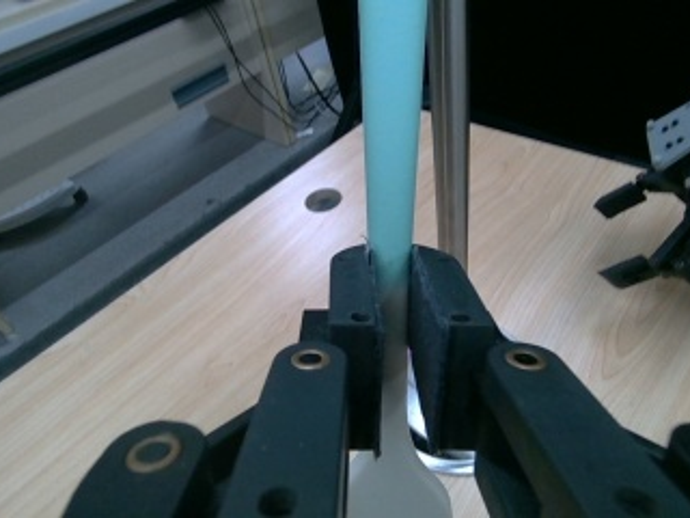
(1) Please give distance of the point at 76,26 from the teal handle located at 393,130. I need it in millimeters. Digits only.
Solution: 1384
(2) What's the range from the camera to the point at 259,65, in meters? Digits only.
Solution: 1.657
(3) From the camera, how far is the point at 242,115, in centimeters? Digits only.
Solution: 199.0
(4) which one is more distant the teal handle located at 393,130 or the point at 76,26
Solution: point at 76,26
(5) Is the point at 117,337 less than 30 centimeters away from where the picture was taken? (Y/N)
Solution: N.
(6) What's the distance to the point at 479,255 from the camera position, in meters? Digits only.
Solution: 0.504
